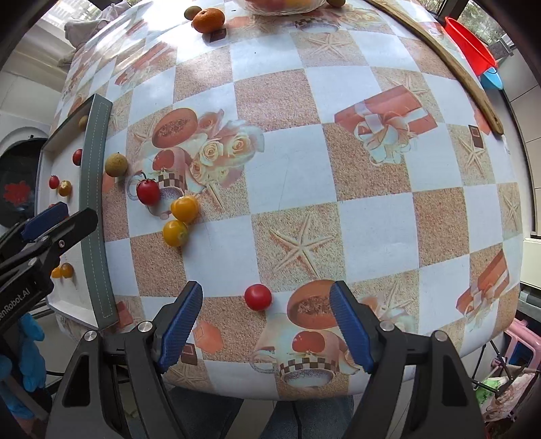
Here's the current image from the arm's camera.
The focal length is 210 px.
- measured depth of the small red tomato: 14.4 cm
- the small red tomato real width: 2.0 cm
